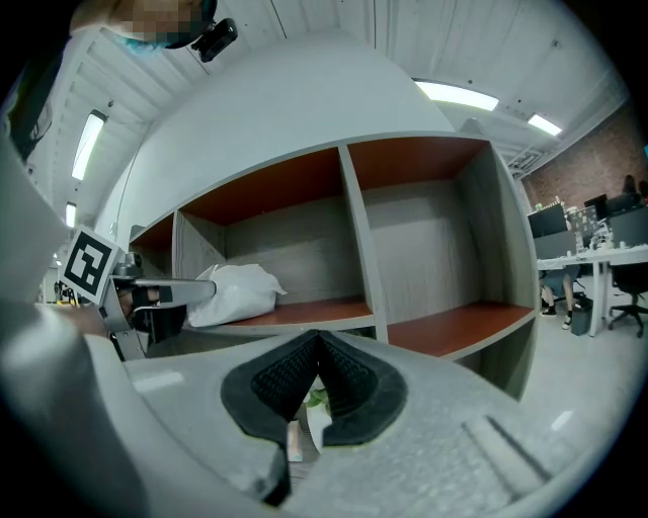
Any idea how far the spot at pixel (241, 297) is from the spot at pixel (354, 206) in cm? Round it. Write numbers in words.
Answer: Eighteen centimetres
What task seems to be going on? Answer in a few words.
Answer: Handling a white bag at a shelf
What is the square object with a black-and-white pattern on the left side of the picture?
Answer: It is a printed marker tag attached to another gripper.
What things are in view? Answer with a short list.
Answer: Shelf unit, white bag, grippers, black-and-white marker, desks, office chair, ceiling lights
Give me the range from the camera to the spot at (238, 292). Report lengths in cm. Round it. Write numbers in words.
Answer: Eighteen centimetres
